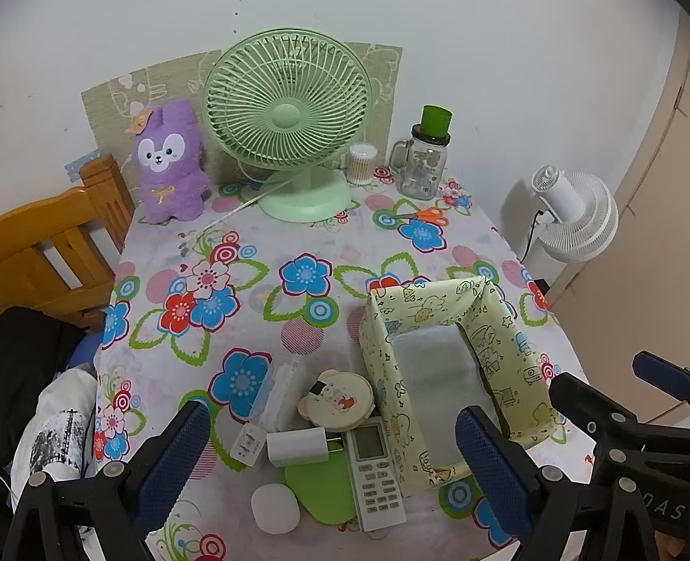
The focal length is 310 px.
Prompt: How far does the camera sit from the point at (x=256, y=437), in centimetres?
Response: Somewhere near 26.0 centimetres.

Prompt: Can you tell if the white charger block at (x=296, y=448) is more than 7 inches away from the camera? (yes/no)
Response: yes

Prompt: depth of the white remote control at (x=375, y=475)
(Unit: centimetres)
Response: Estimated at 26.1 centimetres.

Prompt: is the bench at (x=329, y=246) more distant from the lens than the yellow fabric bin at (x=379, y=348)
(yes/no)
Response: yes

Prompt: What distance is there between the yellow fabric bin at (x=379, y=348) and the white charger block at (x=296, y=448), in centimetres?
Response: Estimated: 12.2 centimetres.

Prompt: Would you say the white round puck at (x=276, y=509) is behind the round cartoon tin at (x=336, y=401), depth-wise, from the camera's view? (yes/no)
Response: no

